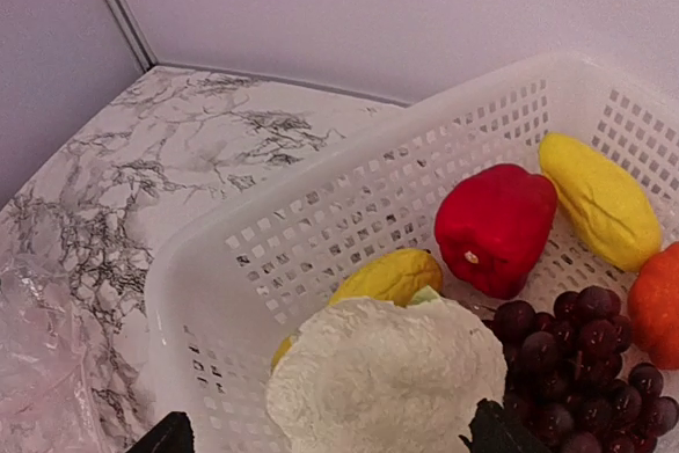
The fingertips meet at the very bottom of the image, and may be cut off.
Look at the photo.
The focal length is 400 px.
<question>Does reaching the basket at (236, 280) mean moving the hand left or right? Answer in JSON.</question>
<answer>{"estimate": "left"}</answer>
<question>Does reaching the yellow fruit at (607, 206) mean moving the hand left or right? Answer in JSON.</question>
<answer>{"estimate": "right"}</answer>
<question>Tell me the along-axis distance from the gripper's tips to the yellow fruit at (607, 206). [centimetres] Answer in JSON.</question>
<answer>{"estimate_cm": 13.2}</answer>
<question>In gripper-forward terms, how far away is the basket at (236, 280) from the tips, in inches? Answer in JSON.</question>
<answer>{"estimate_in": 5.3}</answer>
